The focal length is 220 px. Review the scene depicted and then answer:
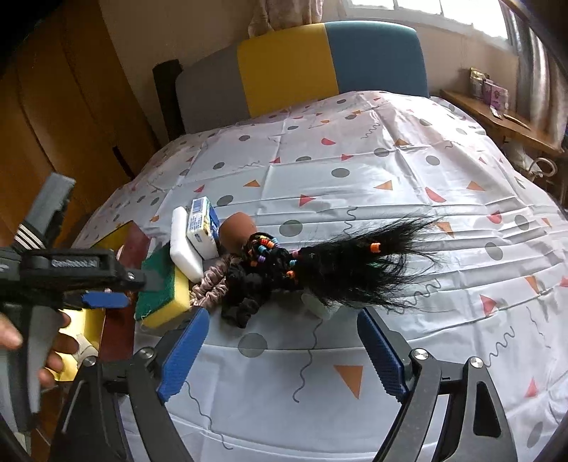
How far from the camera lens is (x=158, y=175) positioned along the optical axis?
0.555 meters

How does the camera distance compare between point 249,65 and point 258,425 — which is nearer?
point 258,425

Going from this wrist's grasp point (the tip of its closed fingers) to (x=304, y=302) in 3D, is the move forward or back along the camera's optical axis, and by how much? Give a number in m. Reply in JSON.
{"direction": "forward", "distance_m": 0.073}

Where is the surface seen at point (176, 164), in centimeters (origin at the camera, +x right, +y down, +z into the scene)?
(-31.2, -24.7, 55.9)

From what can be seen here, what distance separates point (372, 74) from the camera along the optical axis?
56.6cm

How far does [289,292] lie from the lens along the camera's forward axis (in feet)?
0.742

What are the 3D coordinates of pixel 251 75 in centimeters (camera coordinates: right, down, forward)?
(-12.6, -70.5, 68.0)

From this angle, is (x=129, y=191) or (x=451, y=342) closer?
(x=451, y=342)

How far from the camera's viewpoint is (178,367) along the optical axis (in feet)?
0.245

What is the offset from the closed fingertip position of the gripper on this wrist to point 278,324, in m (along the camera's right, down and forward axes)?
(-0.005, 0.038, 0.076)

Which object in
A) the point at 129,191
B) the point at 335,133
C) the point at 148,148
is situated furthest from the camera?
the point at 148,148

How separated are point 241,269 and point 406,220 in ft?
0.689

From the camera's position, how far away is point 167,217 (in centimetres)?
38.3

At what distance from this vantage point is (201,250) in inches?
10.36

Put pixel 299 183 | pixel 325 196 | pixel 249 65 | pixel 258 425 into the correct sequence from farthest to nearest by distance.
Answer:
pixel 249 65 > pixel 299 183 > pixel 325 196 > pixel 258 425

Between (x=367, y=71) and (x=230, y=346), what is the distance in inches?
35.95

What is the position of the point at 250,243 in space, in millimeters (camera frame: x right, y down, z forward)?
(-34, -5, 229)

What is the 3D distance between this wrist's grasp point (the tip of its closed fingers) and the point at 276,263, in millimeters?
81

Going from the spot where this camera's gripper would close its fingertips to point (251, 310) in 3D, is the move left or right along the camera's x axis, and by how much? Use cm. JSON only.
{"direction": "left", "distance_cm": 3.1}

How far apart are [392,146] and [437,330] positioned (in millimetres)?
332

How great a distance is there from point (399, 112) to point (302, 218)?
1.209ft

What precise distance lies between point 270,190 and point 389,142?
25.3cm

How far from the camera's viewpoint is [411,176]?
292mm

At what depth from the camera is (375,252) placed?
0.147 metres

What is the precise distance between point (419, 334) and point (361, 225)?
14.8cm

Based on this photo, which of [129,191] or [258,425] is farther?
[129,191]

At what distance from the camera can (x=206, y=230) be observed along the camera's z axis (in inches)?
9.74
